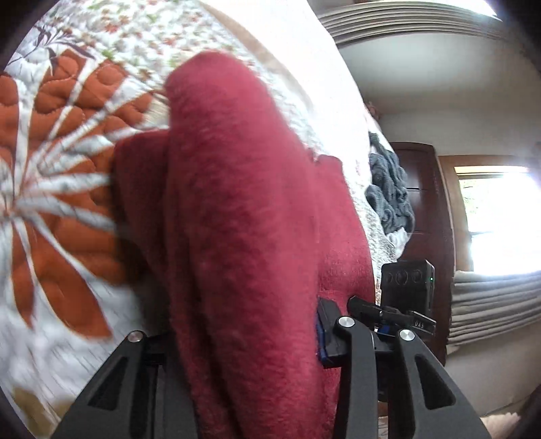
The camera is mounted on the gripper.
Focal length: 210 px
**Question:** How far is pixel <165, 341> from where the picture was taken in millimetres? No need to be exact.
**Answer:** From where the picture was taken, pixel <165, 341> is about 70mm away.

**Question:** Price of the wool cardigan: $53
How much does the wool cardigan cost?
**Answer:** $53

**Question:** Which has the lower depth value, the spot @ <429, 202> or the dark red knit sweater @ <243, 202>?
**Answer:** Between the spot @ <429, 202> and the dark red knit sweater @ <243, 202>, the lens is nearest to the dark red knit sweater.

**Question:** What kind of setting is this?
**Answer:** It looks like a bedroom, with a bed covered in patterned bedding.

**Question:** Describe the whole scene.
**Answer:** A black gripper holds a fuzzy dark red piece of clothing that fills much of the view. Behind it is patterned bedding with large rust-brown shapes and small flowers, and a dark grey piece of cloth lies further back. Dark brown wood and bright windows show at the right, and the view is tilted.

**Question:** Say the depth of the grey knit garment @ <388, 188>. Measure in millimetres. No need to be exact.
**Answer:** From the viewpoint of this photo, the grey knit garment @ <388, 188> is 870mm away.

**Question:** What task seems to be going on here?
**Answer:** Handling or picking up clothing

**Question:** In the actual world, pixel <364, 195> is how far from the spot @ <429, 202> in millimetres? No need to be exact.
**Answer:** Pixel <364, 195> and the spot @ <429, 202> are 1053mm apart.

